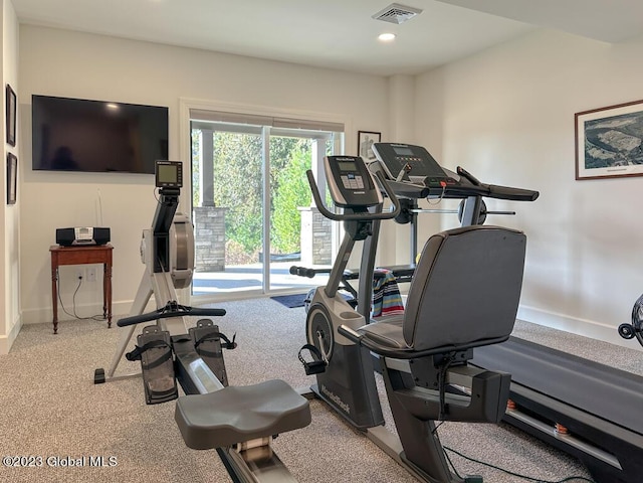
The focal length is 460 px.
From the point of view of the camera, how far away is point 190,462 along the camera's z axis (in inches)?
75.0

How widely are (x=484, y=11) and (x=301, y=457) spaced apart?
2908 millimetres

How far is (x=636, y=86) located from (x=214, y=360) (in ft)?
11.7

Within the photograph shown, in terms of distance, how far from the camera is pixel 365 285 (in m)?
2.54

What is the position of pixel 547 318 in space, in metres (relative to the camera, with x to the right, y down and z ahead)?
(2.02, 0.69, 4.14)

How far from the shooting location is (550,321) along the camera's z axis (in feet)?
13.5

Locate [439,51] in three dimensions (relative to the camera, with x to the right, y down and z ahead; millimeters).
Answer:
(1216, -1951, 4754)

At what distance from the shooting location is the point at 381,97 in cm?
576

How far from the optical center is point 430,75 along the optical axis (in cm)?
544

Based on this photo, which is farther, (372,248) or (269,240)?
(269,240)

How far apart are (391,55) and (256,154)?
71.2 inches

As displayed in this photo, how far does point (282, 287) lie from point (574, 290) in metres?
3.02

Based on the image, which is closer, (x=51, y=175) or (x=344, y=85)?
(x=51, y=175)

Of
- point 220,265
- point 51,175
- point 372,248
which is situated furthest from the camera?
point 220,265

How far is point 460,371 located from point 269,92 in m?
4.23

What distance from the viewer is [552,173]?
4.08 metres

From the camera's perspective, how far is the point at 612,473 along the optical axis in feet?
5.49

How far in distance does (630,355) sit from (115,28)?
494cm

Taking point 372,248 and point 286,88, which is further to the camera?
point 286,88

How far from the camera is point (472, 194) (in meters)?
2.88

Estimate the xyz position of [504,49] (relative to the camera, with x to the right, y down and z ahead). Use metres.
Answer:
(1.78, -1.85, 4.47)

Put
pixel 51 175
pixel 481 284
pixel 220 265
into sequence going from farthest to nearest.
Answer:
pixel 220 265 → pixel 51 175 → pixel 481 284

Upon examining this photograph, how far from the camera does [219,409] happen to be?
1105mm
